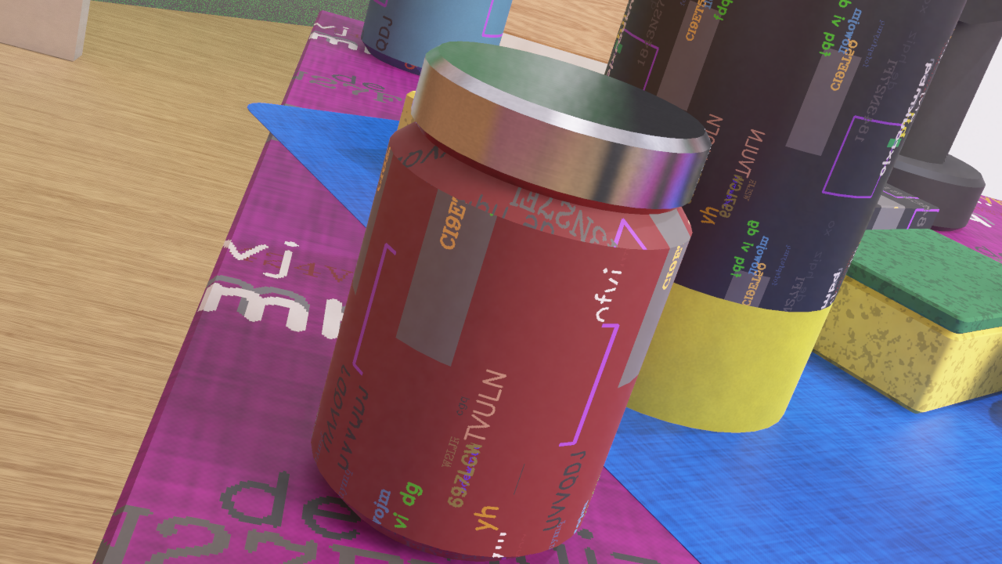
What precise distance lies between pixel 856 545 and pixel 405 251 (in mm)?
150

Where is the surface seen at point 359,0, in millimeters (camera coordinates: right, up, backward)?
(-606, 1207, -4685)

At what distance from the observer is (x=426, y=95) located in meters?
0.203

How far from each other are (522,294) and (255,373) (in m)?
0.100

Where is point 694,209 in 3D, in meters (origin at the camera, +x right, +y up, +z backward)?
(0.052, 0.019, -0.291)

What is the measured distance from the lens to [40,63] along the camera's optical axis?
3.022 m

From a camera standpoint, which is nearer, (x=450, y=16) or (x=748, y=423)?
(x=748, y=423)

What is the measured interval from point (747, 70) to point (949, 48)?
423 millimetres

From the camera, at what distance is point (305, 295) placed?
1.047ft

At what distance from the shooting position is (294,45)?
13.604ft

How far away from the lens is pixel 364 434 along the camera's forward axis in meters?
0.215

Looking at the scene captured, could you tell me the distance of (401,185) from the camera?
0.669ft

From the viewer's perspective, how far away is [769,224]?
0.290 m

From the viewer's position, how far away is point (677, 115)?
8.62 inches

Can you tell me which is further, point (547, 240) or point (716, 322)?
point (716, 322)

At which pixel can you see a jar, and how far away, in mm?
(504,300), 196 mm

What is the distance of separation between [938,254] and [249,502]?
315 mm

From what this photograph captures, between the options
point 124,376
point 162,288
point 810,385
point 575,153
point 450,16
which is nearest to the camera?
point 575,153
